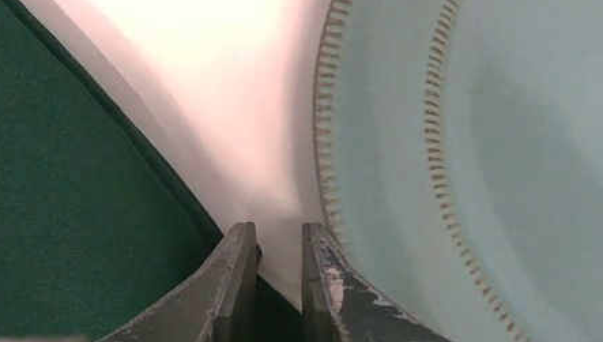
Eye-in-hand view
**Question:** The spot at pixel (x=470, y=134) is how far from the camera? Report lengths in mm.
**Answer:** 148 mm

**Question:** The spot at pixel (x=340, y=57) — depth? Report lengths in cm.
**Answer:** 14.6 cm

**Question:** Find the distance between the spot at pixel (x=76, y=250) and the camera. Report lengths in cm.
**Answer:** 13.3 cm

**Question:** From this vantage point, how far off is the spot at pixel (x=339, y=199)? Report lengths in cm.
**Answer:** 14.5 cm

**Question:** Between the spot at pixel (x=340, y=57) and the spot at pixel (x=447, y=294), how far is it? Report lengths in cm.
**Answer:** 6.5 cm

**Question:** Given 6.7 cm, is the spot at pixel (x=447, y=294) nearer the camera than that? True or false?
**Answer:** False

